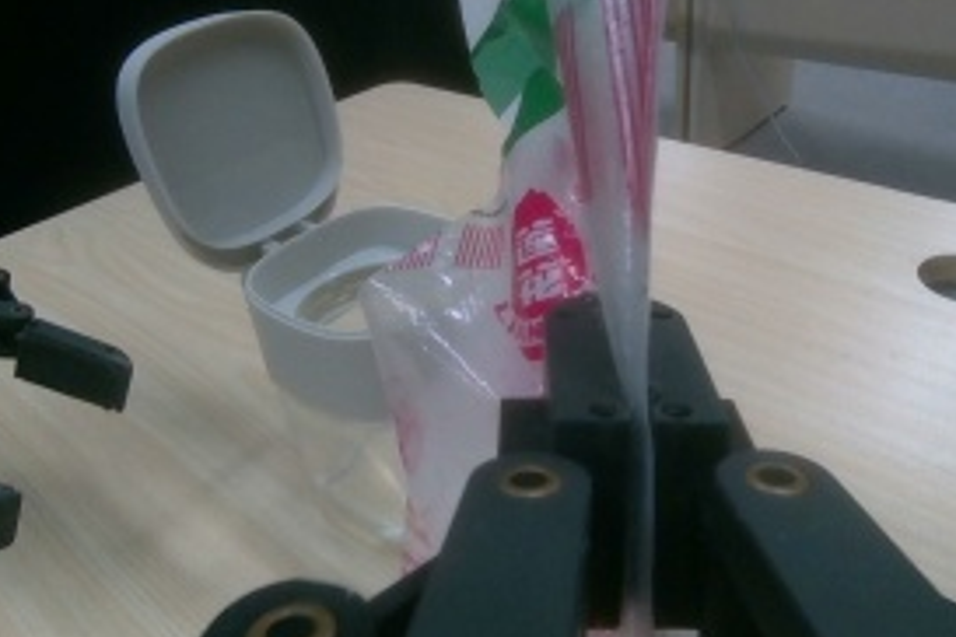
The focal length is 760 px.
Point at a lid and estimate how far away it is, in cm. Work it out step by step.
Pixel: (229, 124)
Endpoints: (197, 22), (269, 238)
Apparent size = √((269 − 197)² + (238 − 22)²) = 228 px
Actual size ≈ 7.6 cm
Depth = focal length × actual size ÷ apparent size = 760 × 7.6 ÷ 228 = 25.3 cm
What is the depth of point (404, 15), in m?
1.028
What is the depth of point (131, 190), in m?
0.576
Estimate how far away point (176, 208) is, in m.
0.249
